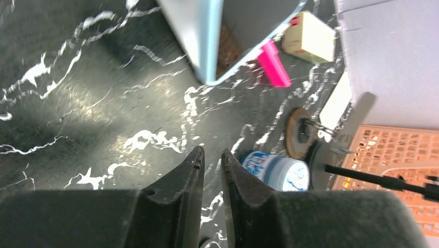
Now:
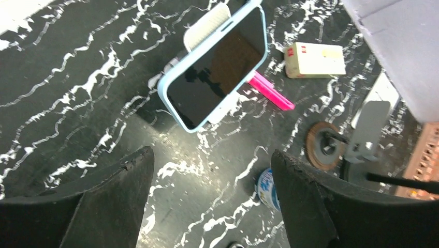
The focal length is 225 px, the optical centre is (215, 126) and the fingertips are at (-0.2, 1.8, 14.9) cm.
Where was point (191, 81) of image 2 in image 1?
out of view
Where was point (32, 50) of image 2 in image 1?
out of view
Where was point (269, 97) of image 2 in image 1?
[268, 68]
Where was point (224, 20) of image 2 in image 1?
out of view
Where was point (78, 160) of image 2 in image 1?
out of view
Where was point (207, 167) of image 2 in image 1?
[190, 143]
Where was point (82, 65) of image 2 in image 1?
out of view
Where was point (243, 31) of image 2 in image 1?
out of view
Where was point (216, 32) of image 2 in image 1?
out of view
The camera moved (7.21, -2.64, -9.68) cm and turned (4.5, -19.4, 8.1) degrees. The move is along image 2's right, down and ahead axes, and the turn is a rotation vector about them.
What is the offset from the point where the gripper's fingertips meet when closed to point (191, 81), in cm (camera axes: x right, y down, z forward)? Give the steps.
Match in image 1: out of view, so can't triangulate
Depth by eye ≈ 21.7 cm
Right of the camera = (x - centre x) × depth / focal length = (191 - 215) × 21.7 / 225 = -2.3 cm
Down from the camera = (y - centre y) × depth / focal length = (81 - 126) × 21.7 / 225 = -4.3 cm
Offset = (right, down, depth) - fingertips = (-2.3, -4.3, 21.7) - (-0.2, 1.8, 14.9) = (-2.1, -6.1, 6.8) cm
Between the fingers? no
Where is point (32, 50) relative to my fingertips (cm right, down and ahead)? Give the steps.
Match in image 1: out of view, so can't triangulate
Depth by eye ≈ 25.8 cm
Right of the camera ≈ -21.4 cm
Down from the camera ≈ -8.8 cm
Offset = (right, down, depth) - fingertips = (-21.4, -8.8, 25.8) - (-0.2, 1.8, 14.9) = (-21.2, -10.6, 10.9) cm
Between the fingers? no
